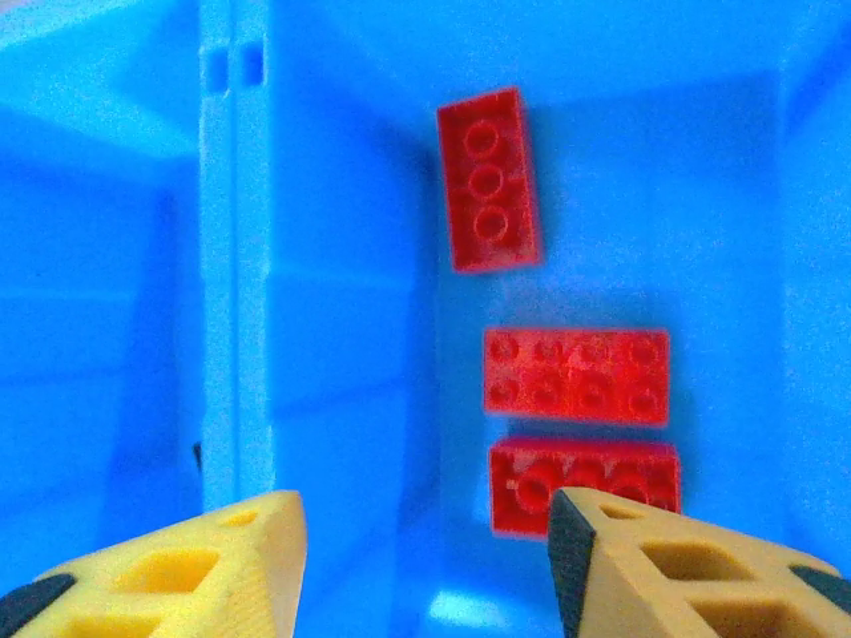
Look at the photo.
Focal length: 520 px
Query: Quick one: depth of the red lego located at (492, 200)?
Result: about 20 cm
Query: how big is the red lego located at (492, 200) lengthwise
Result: about 7 cm
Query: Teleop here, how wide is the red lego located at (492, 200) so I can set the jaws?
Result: about 3 cm
